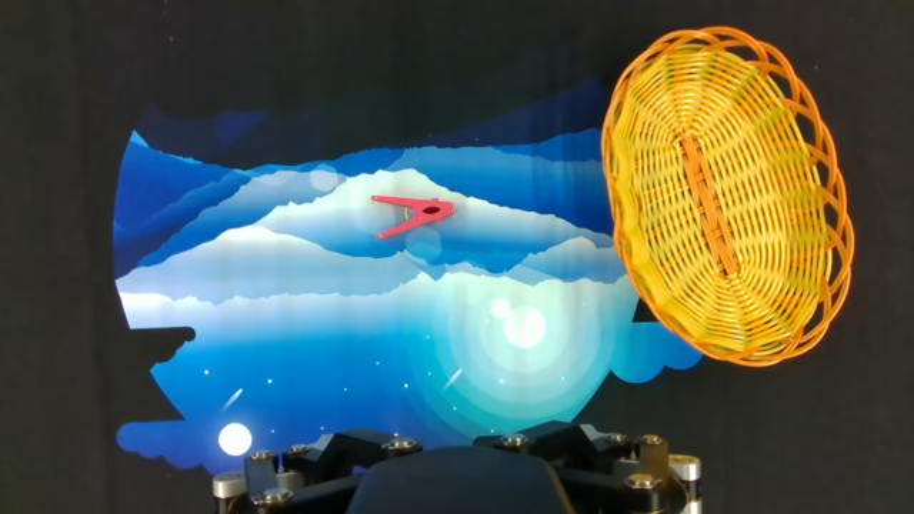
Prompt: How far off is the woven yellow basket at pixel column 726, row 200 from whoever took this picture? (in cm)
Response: 43.9 cm from the camera.

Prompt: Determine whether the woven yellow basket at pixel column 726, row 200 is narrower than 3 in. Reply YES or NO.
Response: NO

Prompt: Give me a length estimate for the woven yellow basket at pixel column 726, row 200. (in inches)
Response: Estimated 8.4 in.

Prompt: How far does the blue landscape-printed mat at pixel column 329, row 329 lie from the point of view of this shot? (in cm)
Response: 44.7 cm from the camera.

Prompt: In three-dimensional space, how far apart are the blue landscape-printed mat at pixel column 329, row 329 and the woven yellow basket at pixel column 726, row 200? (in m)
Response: Just about 0.285 m.

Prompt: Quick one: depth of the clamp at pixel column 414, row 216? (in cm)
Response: 44.1 cm, roughly.

